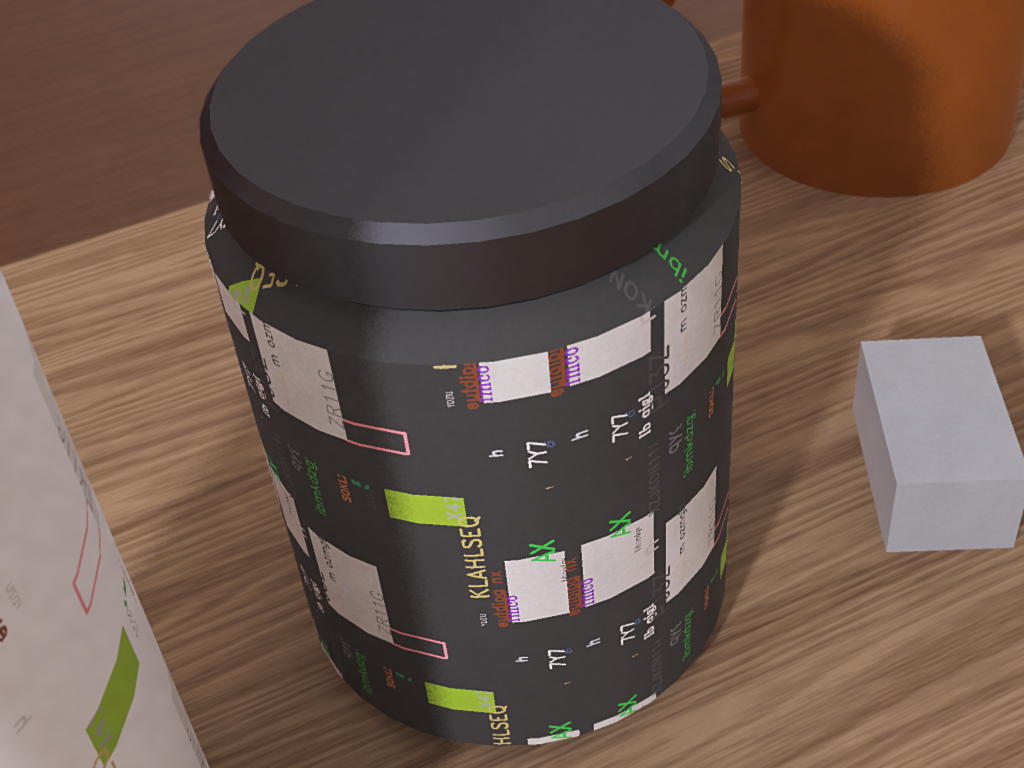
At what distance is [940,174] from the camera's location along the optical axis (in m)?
0.373

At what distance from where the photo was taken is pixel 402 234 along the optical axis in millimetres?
180

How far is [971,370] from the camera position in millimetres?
295

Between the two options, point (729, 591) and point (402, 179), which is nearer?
point (402, 179)

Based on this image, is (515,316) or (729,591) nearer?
(515,316)

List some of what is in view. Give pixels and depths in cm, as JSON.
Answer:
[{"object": "block", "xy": [938, 445], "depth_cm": 27.9}]

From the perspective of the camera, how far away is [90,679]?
0.495 ft

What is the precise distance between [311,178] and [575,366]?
0.147ft

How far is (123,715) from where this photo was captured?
0.160 m

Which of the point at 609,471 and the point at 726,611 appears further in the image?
the point at 726,611

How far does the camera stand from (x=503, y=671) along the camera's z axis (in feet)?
0.778

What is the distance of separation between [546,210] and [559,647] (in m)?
0.087

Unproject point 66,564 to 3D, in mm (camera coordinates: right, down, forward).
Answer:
(-47, 19, 145)

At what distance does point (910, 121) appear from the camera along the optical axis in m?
0.360

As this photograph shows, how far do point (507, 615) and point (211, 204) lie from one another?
82 mm

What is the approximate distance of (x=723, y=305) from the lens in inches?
8.39

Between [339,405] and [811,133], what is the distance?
214mm

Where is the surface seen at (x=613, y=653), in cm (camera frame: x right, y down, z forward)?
(1.8, 4.7, 24.1)
